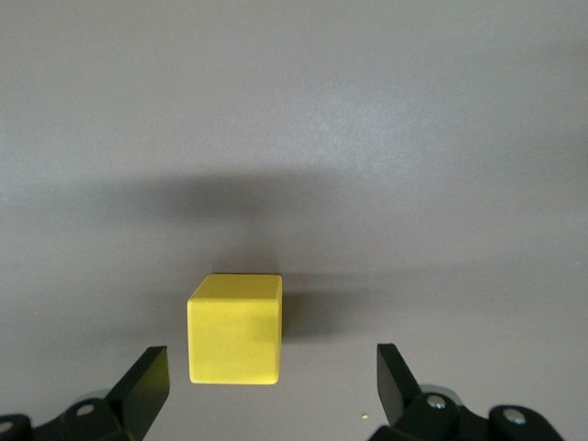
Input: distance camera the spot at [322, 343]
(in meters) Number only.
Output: 0.238
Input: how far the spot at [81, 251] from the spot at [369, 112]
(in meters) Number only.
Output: 0.203
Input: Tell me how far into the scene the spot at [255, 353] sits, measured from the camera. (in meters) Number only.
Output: 0.196
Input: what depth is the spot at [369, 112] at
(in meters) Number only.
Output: 0.216
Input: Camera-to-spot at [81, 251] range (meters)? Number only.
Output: 0.227
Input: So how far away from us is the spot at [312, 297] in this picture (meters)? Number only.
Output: 0.234
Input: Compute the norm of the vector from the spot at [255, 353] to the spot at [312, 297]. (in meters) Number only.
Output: 0.055
